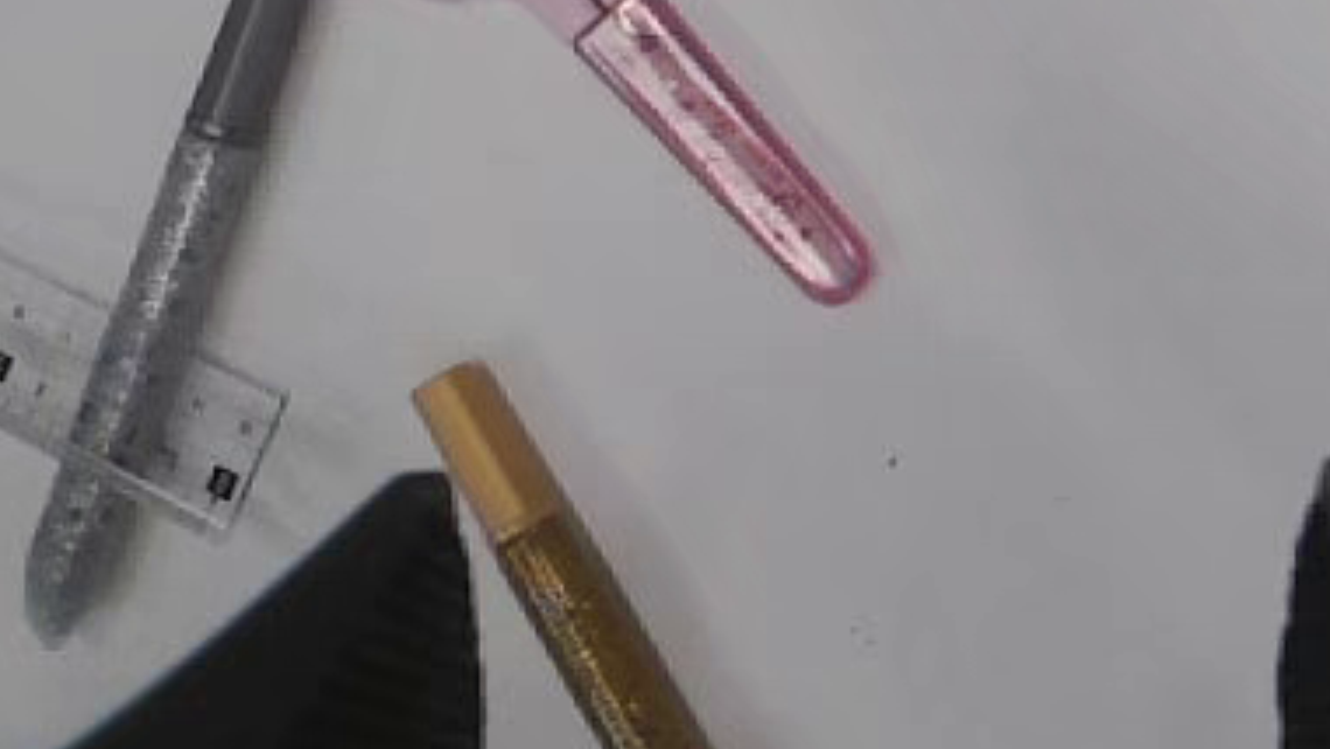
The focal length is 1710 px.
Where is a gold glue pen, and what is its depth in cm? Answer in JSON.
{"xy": [642, 719], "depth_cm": 30.3}
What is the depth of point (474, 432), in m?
0.309
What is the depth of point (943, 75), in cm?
31.4
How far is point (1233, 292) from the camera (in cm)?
30.8
